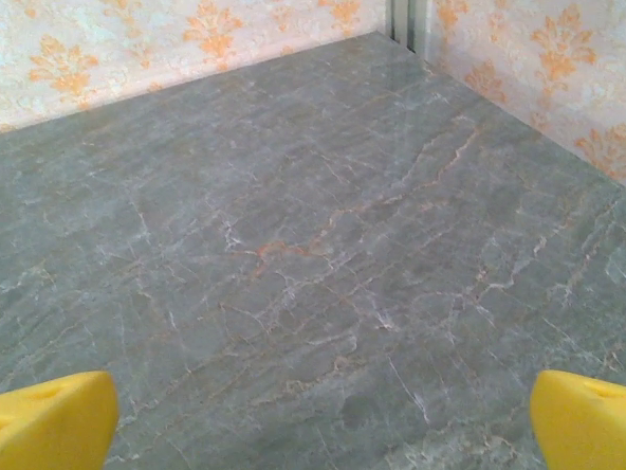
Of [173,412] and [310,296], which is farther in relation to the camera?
[310,296]

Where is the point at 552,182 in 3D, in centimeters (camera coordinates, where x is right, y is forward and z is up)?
(14.6, 24.7, 3.2)

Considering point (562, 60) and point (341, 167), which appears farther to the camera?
point (562, 60)

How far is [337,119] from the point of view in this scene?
33.0cm

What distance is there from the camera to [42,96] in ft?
1.292

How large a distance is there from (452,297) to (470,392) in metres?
0.047

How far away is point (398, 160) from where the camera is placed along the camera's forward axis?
0.282 metres

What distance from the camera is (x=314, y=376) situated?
0.588ft

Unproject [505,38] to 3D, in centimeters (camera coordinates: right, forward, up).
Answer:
(16.8, 35.3, 17.1)

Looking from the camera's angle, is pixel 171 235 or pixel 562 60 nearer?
pixel 171 235

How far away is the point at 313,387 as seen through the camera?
175mm

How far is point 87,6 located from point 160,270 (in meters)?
0.278

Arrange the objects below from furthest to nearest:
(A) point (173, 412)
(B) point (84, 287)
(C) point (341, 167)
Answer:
(C) point (341, 167), (B) point (84, 287), (A) point (173, 412)

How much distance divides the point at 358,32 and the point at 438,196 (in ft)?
0.973

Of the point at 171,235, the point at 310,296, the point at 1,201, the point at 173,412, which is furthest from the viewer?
the point at 1,201

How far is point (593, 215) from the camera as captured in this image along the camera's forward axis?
0.734ft

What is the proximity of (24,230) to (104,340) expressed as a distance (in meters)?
0.127

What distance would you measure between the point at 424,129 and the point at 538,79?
11.8 cm

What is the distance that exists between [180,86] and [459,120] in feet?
0.887

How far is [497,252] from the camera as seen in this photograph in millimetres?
214

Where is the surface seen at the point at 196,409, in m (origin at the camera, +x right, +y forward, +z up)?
(-0.049, 0.175, -0.074)

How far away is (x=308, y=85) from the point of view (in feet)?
1.245

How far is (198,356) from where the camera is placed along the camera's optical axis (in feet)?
0.635
